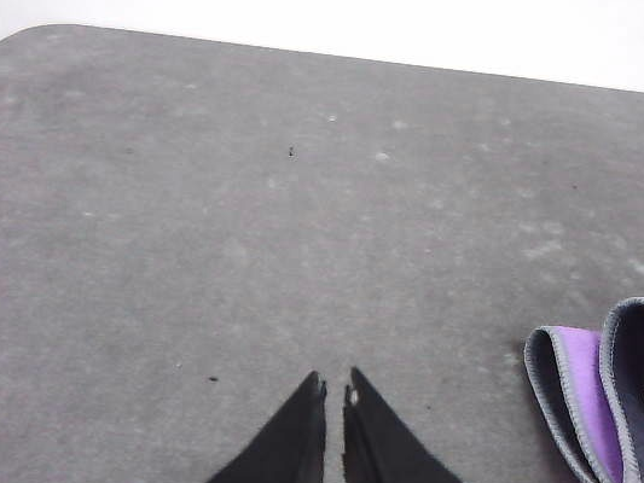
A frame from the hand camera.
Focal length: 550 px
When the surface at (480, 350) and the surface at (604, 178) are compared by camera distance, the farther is the surface at (604, 178).
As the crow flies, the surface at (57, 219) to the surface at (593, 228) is 373 millimeters.
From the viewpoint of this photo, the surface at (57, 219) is 354 millimeters away.
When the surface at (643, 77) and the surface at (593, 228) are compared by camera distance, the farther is the surface at (643, 77).
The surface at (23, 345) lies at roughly 264 millimeters from the camera.
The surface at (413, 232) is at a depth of 380 millimeters.
